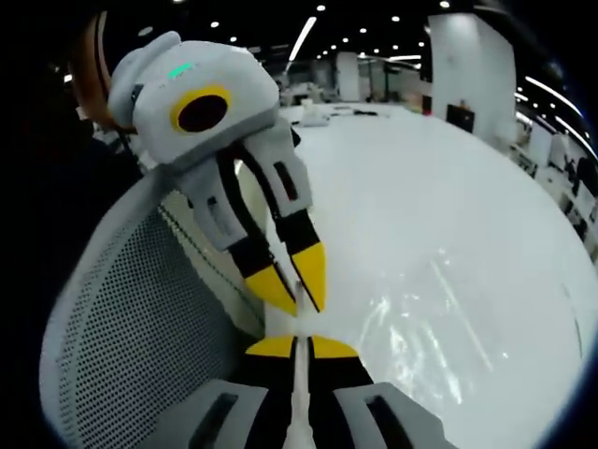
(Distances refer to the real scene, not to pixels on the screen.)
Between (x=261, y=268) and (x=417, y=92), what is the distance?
524.0 cm

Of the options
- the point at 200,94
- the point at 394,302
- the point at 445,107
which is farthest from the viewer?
the point at 445,107

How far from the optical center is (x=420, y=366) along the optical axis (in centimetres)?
13.3

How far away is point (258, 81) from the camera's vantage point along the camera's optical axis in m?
0.073

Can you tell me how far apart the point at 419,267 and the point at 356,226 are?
0.106 metres

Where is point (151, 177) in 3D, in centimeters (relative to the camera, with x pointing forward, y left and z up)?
(15.5, 15.4, 6.5)

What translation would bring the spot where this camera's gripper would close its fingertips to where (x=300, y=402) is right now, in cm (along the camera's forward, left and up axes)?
(0.2, 1.1, -8.6)

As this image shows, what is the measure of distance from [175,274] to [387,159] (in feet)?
1.641

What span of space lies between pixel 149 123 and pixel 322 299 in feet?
0.498

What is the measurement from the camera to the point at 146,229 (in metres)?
0.151

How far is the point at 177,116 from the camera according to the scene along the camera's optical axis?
6.3 centimetres

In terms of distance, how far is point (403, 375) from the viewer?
0.433ft

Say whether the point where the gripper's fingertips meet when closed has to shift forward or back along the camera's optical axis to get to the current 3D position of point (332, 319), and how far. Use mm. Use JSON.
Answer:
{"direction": "forward", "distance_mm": 58}

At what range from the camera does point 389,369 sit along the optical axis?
14.0 centimetres

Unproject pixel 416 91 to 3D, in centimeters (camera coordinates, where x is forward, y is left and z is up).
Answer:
(300.3, -270.4, 346.7)

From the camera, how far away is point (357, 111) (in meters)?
0.889

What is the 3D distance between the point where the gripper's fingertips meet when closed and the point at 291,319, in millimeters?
71

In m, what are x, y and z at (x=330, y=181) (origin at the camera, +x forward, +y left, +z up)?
(0.371, -0.059, 0.113)

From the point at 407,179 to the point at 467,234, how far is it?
179 millimetres

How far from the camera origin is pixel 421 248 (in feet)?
0.762

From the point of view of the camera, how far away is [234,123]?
0.085 metres

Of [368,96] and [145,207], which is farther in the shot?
[368,96]

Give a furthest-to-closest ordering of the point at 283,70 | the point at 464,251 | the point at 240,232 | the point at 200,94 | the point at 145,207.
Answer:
the point at 283,70, the point at 464,251, the point at 145,207, the point at 240,232, the point at 200,94

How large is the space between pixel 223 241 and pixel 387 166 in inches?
16.53

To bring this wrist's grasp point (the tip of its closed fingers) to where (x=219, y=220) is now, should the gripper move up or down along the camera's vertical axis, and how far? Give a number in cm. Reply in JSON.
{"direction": "up", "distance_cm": 6.8}

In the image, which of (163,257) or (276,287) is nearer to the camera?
(276,287)
